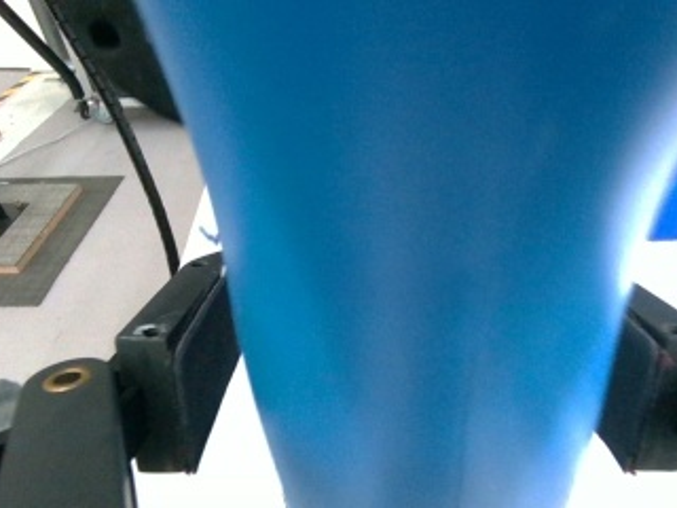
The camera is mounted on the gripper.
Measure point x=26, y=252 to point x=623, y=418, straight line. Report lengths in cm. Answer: ~152.1 cm
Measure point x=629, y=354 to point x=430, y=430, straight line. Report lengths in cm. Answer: ~3.5 cm
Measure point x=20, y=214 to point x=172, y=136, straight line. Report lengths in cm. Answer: ~64.3 cm
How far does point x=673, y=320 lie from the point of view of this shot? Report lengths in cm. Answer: ~7.2 cm
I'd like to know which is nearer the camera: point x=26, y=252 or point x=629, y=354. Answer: point x=629, y=354
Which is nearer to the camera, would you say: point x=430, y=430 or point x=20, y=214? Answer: point x=430, y=430
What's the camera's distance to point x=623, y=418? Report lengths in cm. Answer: ~7.5 cm
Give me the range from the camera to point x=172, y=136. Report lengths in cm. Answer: ~185.7 cm
